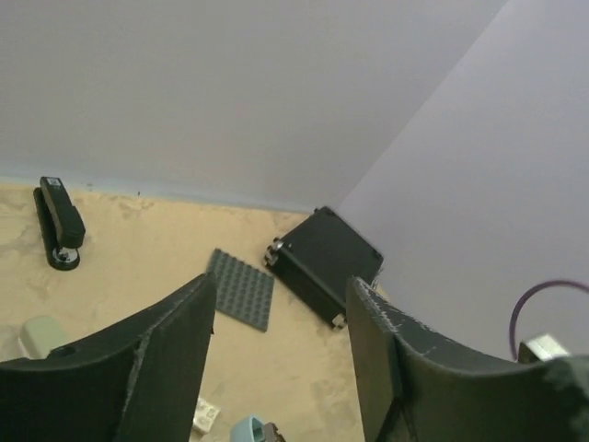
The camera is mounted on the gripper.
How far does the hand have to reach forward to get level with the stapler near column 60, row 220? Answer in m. 0.226
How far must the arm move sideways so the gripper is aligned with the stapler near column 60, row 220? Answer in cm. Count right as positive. -29.5
